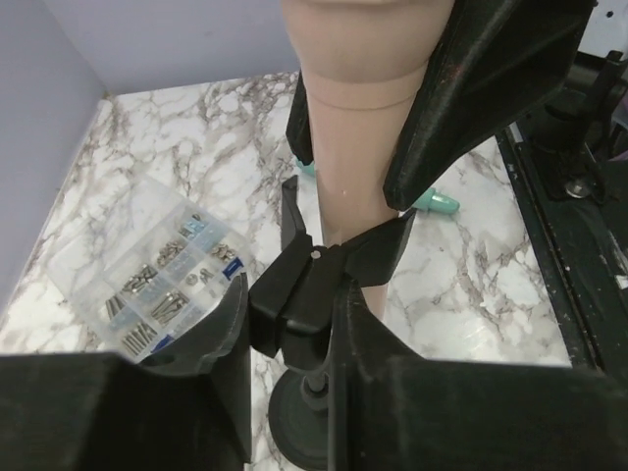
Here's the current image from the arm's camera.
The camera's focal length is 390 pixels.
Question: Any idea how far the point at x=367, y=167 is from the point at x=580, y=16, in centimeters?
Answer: 8.2 centimeters.

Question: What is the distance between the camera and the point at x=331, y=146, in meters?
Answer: 0.120 meters.

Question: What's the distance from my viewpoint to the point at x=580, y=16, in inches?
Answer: 4.7 inches.

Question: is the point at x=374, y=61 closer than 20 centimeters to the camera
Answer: Yes.

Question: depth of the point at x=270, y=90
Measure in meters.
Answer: 0.708 meters.

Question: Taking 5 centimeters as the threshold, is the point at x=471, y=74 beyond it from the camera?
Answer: Yes.

